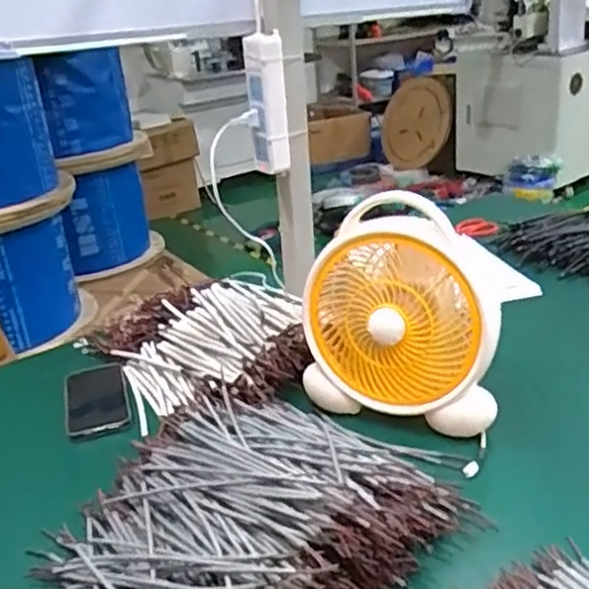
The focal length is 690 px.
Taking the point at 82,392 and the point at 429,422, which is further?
the point at 82,392

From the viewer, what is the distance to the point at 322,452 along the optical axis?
629 mm

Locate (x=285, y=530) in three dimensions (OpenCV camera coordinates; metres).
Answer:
(-0.007, 0.188, 0.546)

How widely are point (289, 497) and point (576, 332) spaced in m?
0.539

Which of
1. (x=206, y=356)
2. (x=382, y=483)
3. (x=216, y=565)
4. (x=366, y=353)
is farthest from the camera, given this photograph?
(x=206, y=356)

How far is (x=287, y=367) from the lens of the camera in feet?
2.712

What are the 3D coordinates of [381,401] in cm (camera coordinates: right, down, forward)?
(9.7, 11.9, 75.7)

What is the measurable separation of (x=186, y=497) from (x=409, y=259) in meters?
0.353

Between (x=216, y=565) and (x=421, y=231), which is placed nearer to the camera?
(x=216, y=565)

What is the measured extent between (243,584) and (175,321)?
471 millimetres

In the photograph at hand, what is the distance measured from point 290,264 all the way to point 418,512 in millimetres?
582

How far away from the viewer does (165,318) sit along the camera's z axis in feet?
3.175

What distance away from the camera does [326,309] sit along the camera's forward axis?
76.3 cm

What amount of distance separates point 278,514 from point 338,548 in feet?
0.186

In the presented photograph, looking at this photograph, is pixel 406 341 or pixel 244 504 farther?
pixel 406 341

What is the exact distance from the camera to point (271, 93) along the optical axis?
3.083ft

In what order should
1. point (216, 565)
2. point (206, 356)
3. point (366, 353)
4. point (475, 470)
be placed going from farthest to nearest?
point (206, 356) > point (366, 353) > point (475, 470) > point (216, 565)

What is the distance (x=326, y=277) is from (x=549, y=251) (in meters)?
0.542

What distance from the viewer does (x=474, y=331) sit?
68.8 cm

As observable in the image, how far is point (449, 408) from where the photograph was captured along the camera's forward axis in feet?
2.355

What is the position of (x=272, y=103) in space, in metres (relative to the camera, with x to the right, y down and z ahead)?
(-0.029, -0.261, 0.946)

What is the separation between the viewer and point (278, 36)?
2.967 feet

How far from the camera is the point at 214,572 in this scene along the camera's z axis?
53.8 centimetres
